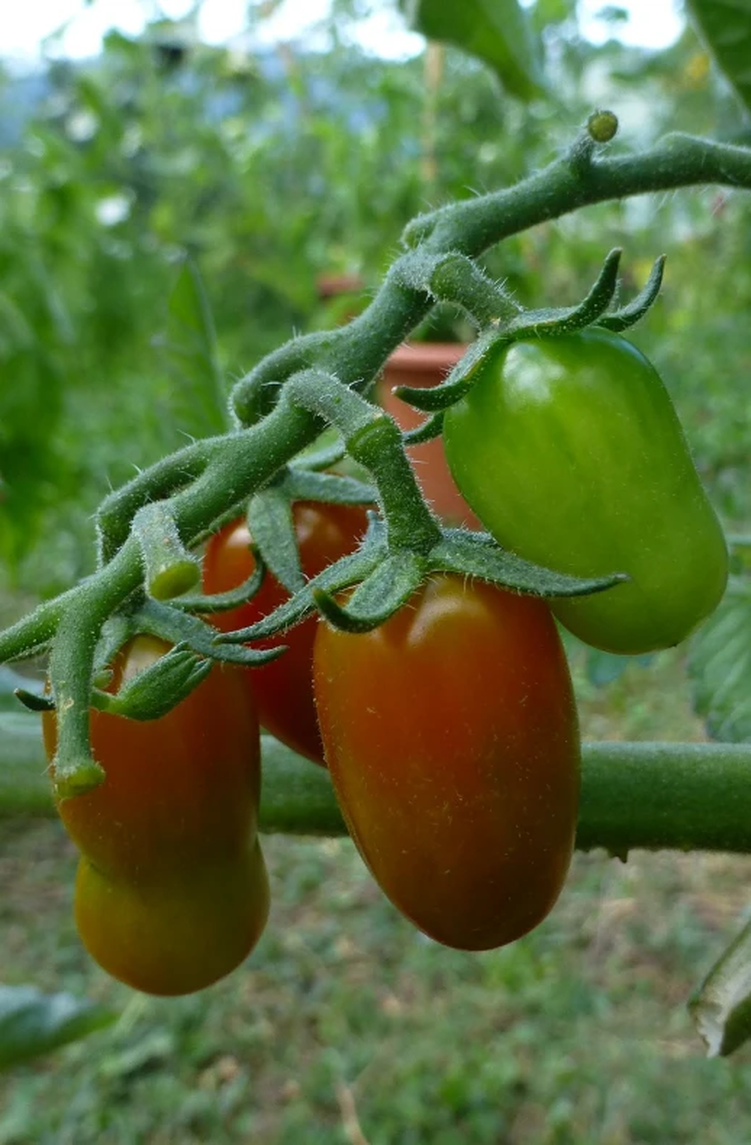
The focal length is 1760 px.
(1) Camera distance of the tomato cluster seen at (411, 684)?
Options: 0.911 meters | 0.489 meters | 0.141 meters | 0.262 meters
Solution: 0.262 meters
(2) What is the true 3D distance from the green tomato seen at (592, 483) to the spot at (537, 421)?
Options: 0.012 meters | 0.025 meters
Solution: 0.012 meters
(3) What depth does the camera see the dark red tomato seen at (457, 758) at?
Options: 0.122 meters | 0.263 meters
Solution: 0.263 meters
(4) Depth estimate for the green tomato seen at (592, 483), please.
Options: 0.262 meters | 0.130 meters
Solution: 0.262 meters
(5) The spot at (537, 421) — depth?
Options: 0.169 meters | 0.262 meters
Solution: 0.262 meters
(6) Depth of the spot at (480, 436) from the viewer?
Options: 0.267 meters | 0.147 meters
Solution: 0.267 meters
(7) Find the depth of the spot at (395, 860).
Options: 0.268 meters | 0.497 meters | 0.919 meters
Solution: 0.268 meters
